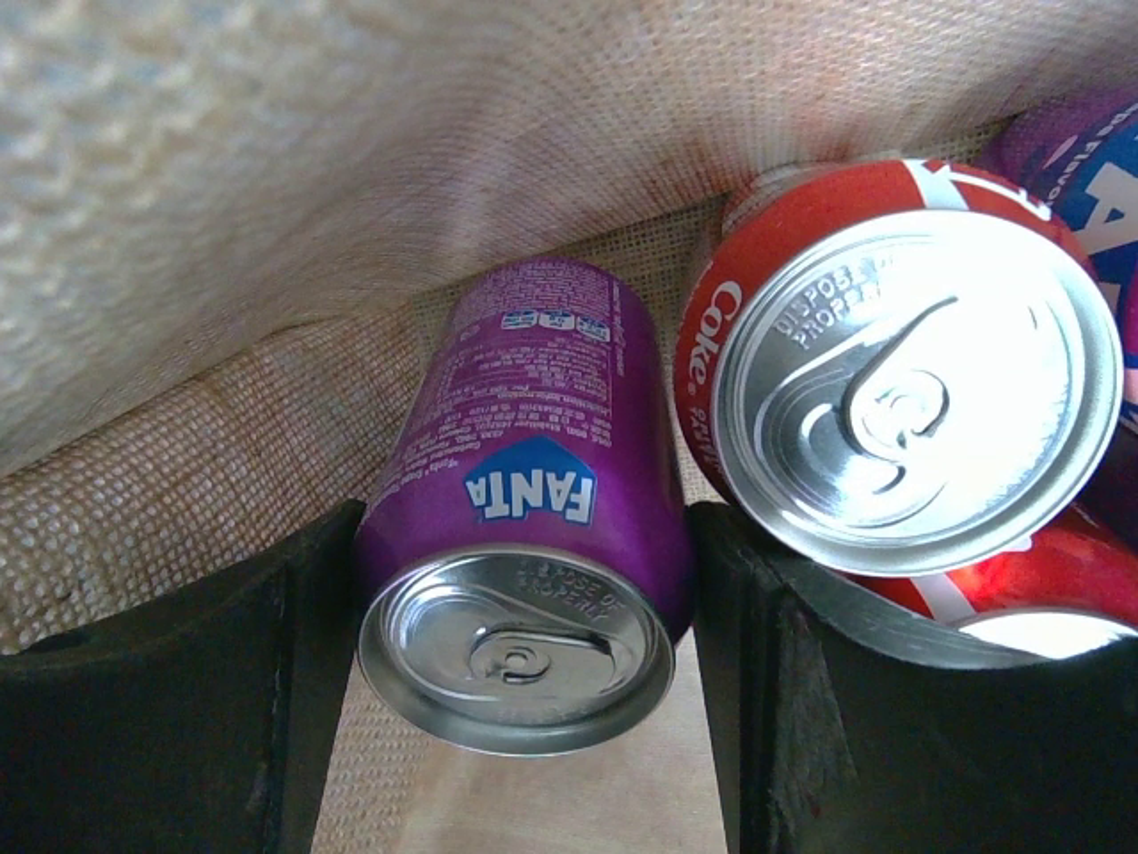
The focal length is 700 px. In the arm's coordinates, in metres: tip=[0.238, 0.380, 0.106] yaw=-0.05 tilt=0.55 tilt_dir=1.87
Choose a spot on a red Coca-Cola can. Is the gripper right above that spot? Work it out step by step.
Red Coca-Cola can: pixel (1057, 596)
Spot straight below the gripper: (532, 512)
Gap right in the image ≈ 0.093 m
Gap up in the image ≈ 0.006 m (measured parallel to the ground, though from here the point appears below the landing spot)
Image right, in the arm's axes = (cos(yaw), sin(yaw)) = (cos(-0.05), sin(-0.05)) = (0.999, -0.050)
Image up, in the arm's axes = (-sin(yaw), cos(yaw)) = (0.050, 0.999)
Move = gap right · image right + gap up · image up = 0.093 · (0.999, -0.050) + 0.006 · (0.050, 0.999) = (0.093, 0.001) m
Target = tip + move = (0.238, 0.380) + (0.093, 0.001) = (0.331, 0.381) m
Distance to move = √(0.093² + 0.001²) = 0.093 m
Lined up (within 0.02 m)? 0.093 ≥ 0.02, so no
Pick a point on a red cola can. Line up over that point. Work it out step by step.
Red cola can: pixel (898, 354)
Spot straight below the gripper: (532, 512)
Gap right in the image ≈ 0.060 m
Gap up in the image ≈ 0.045 m
Image right, in the arm's axes = (cos(yaw), sin(yaw)) = (cos(-0.05), sin(-0.05)) = (0.999, -0.050)
Image up, in the arm's axes = (-sin(yaw), cos(yaw)) = (0.050, 0.999)
Move = gap right · image right + gap up · image up = 0.060 · (0.999, -0.050) + 0.045 · (0.050, 0.999) = (0.062, 0.042) m
Target = tip + move = (0.238, 0.380) + (0.062, 0.042) = (0.300, 0.422) m
Distance to move = √(0.062² + 0.042²) = 0.075 m
Lined up before the move (within 0.02 m)? 0.075 ≥ 0.02, so no
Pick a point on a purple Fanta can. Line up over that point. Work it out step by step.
Purple Fanta can: pixel (523, 550)
Spot straight below the gripper: (532, 512)
Gap right in the image ≈ 0.010 m
Gap up in the image ≈ 0.018 m (measured parallel to the ground, though from here the point appears below the landing spot)
Image right, in the arm's axes = (cos(yaw), sin(yaw)) = (cos(-0.05), sin(-0.05)) = (0.999, -0.050)
Image up, in the arm's axes = (-sin(yaw), cos(yaw)) = (0.050, 0.999)
Move = gap right · image right + gap up · image up = 0.010 · (0.999, -0.050) + 0.018 · (0.050, 0.999) = (0.011, 0.017) m
Target = tip + move = (0.238, 0.380) + (0.011, 0.017) = (0.249, 0.397) m
Distance to move = √(0.011² + 0.017²) = 0.02025 m
Lined up before the move (within 0.02 m)? 0.02025 ≥ 0.02, so no
